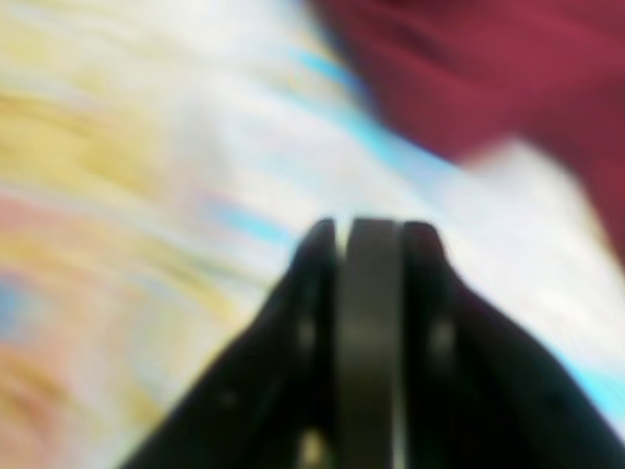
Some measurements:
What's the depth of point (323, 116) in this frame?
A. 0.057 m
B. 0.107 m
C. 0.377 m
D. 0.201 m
D
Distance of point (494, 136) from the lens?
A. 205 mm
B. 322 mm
A
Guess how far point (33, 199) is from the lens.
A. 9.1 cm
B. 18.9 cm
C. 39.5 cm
B
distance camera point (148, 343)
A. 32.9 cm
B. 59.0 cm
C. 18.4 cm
C
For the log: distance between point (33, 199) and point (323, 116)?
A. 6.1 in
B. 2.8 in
B
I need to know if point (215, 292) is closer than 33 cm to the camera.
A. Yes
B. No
A
